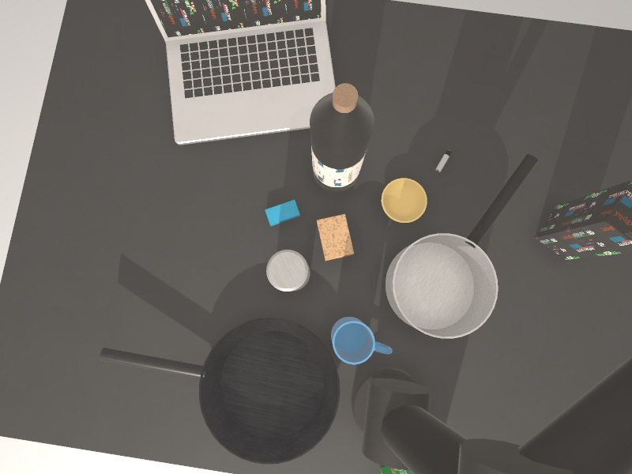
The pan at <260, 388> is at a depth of 0.747 metres.
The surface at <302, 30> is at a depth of 0.820 metres.
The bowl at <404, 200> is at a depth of 0.785 metres.
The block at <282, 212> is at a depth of 0.773 metres.
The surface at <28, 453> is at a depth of 1.478 metres.
